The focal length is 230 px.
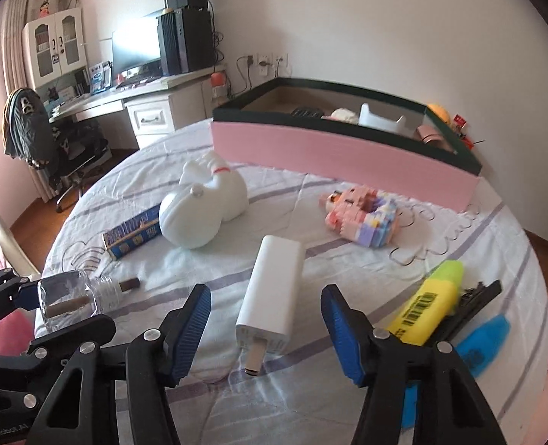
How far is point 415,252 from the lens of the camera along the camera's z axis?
0.501 feet

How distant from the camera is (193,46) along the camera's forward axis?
874 millimetres

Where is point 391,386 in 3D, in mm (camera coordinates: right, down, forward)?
(34, 46, 48)

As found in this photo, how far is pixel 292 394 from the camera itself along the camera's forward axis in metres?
0.089

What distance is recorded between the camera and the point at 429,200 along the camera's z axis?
19.7cm

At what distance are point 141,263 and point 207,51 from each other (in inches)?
51.48

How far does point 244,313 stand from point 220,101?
1.196 meters

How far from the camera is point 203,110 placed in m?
1.084

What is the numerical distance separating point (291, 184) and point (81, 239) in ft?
0.670

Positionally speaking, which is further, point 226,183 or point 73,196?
point 73,196

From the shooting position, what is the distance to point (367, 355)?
0.066 metres

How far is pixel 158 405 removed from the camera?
0.140ft

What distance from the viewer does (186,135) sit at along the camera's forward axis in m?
0.305

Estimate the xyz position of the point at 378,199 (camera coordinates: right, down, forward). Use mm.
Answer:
(81, -18, 168)

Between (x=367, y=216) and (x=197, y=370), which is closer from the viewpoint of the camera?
(x=197, y=370)

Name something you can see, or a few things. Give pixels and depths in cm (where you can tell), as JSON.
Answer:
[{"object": "yellow highlighter", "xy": [426, 303], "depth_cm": 10.6}, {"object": "bed", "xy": [231, 400], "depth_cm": 8.6}, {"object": "black clip", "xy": [474, 301]}, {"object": "white charger", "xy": [273, 297], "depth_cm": 9.4}, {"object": "blue marker", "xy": [481, 344]}, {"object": "pink block toy", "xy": [360, 213], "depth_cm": 15.4}]

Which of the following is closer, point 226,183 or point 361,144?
point 226,183

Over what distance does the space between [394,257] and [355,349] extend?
0.103 metres
